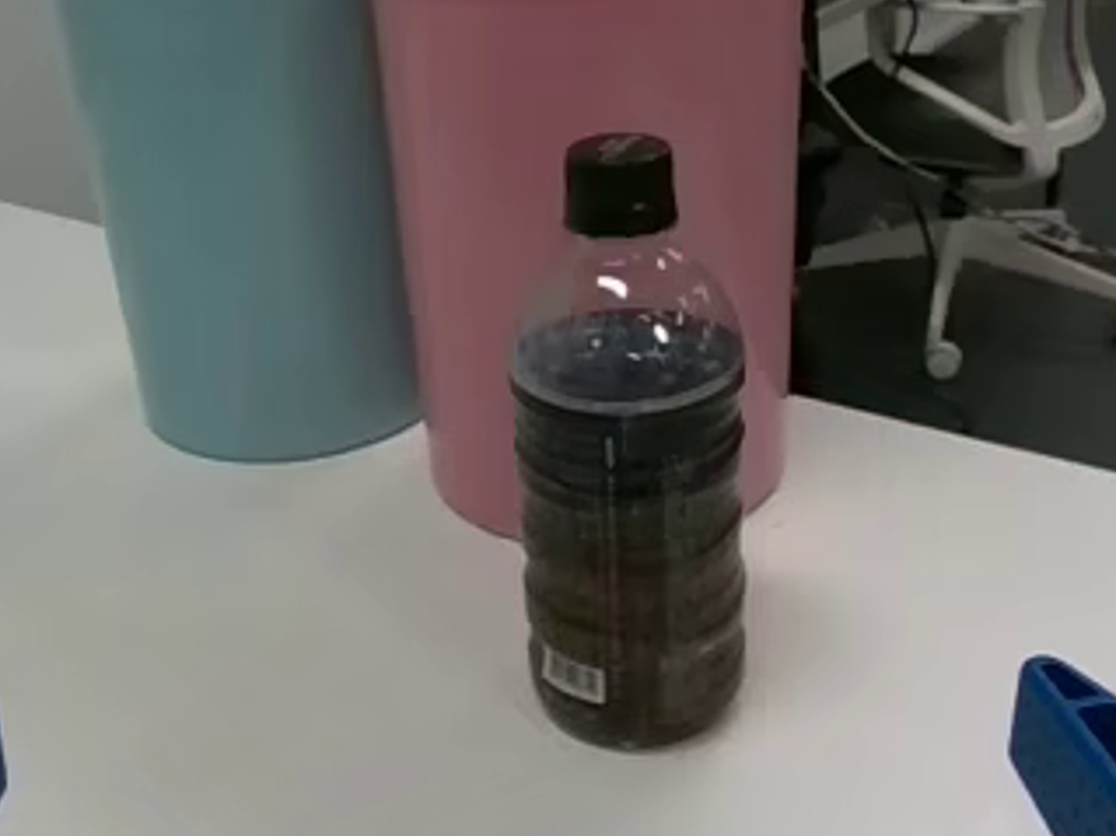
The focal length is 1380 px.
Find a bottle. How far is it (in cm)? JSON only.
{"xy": [627, 390], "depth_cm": 37.5}
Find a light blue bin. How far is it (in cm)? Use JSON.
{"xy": [232, 99], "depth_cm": 53.3}
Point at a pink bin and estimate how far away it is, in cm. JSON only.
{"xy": [488, 47], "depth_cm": 44.8}
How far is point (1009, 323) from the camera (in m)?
2.576
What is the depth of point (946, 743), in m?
0.415
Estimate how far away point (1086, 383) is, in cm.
234.0
